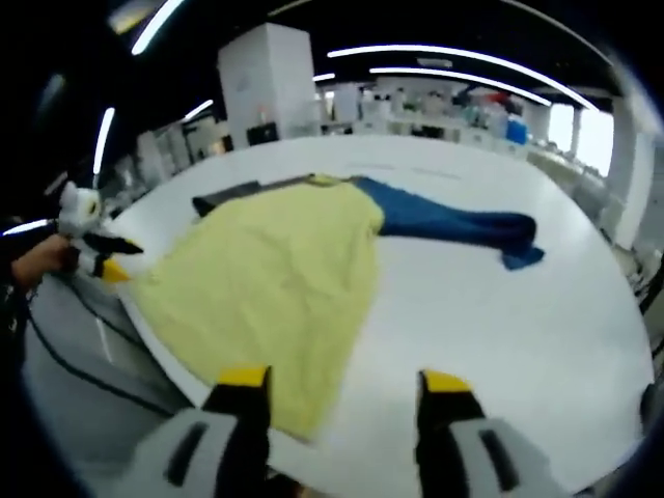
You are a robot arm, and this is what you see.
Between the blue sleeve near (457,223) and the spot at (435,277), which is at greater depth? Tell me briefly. Farther: the blue sleeve near (457,223)
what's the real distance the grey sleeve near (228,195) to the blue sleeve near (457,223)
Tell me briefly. Looks like 17.5 in.
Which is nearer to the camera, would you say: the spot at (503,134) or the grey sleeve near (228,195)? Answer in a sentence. The grey sleeve near (228,195) is in front.
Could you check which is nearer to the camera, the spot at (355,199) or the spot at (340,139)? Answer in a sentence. The spot at (355,199) is nearer.
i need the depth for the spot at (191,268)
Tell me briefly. Close to 10.4 in.
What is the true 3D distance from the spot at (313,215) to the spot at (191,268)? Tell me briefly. About 8.0 in.
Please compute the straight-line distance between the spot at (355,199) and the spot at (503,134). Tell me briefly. Approximately 106.1 in.
